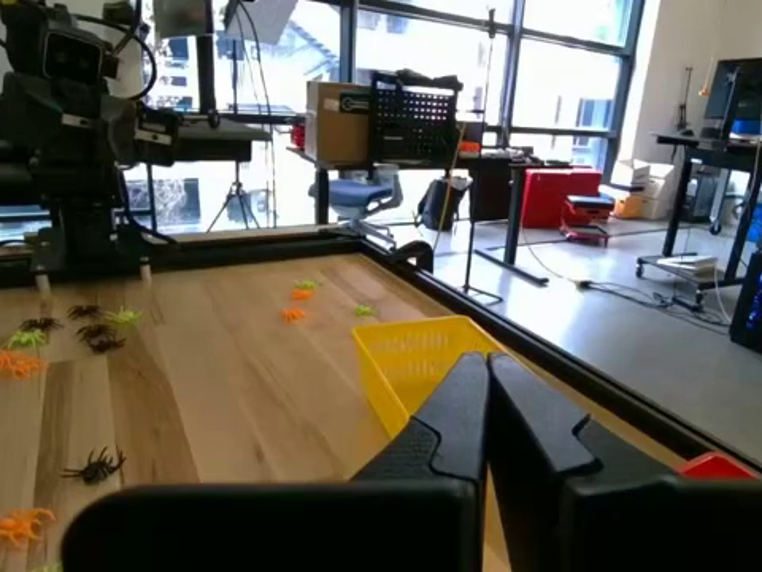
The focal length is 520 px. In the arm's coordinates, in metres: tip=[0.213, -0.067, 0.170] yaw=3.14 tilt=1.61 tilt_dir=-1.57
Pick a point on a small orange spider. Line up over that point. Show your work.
Small orange spider: at (16, 526)
Going straight down, the gripper lands: below the image
Offset right in the image: about -0.239 m
Offset up in the image: about 0.133 m
Image right, in the arm's axes = (cos(yaw), sin(yaw)) = (cos(3.14), sin(3.14)) = (-1.000, 0.002)
Image up, in the arm's axes = (-sin(yaw), cos(yaw)) = (-0.002, -1.000)
Move = offset right * image right + offset up * image up = -0.239 * (-1.000, 0.002) + 0.133 * (-0.002, -1.000) = (0.239, -0.133) m
New position = tip + move = (0.213, -0.067) + (0.239, -0.133) = (0.452, -0.200) m
Distance to move = sqrt(0.239^2 + (-0.133)^2) = 0.274 m
Lined up before moving (within 0.02 m)? 0.274 >= 0.02, so no
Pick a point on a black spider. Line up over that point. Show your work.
Black spider: at (102, 467)
Going straight down, the gripper lands: below the image
Offset right in the image: about -0.223 m
Offset up in the image: about 0.183 m
Image right, in the arm's axes = (cos(yaw), sin(yaw)) = (cos(3.14), sin(3.14)) = (-1.000, 0.002)
Image up, in the arm's axes = (-sin(yaw), cos(yaw)) = (-0.002, -1.000)
Move = offset right * image right + offset up * image up = -0.223 * (-1.000, 0.002) + 0.183 * (-0.002, -1.000) = (0.223, -0.183) m
New position = tip + move = (0.213, -0.067) + (0.223, -0.183) = (0.436, -0.250) m
Distance to move = sqrt(0.223^2 + (-0.183)^2) = 0.288 m
Lined up before moving (within 0.02 m)? 0.288 >= 0.02, so no
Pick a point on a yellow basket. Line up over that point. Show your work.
Yellow basket: at (408, 350)
Going straight down, the gripper lands: below the image
Offset right in the image: about -0.031 m
Offset up in the image: about 0.319 m
Image right, in the arm's axes = (cos(yaw), sin(yaw)) = (cos(3.14), sin(3.14)) = (-1.000, 0.002)
Image up, in the arm's axes = (-sin(yaw), cos(yaw)) = (-0.002, -1.000)
Move = offset right * image right + offset up * image up = -0.031 * (-1.000, 0.002) + 0.319 * (-0.002, -1.000) = (0.030, -0.319) m
New position = tip + move = (0.213, -0.067) + (0.030, -0.319) = (0.243, -0.386) m
Distance to move = sqrt(0.030^2 + (-0.319)^2) = 0.320 m
Lined up before moving (within 0.02 m)? 0.320 >= 0.02, so no
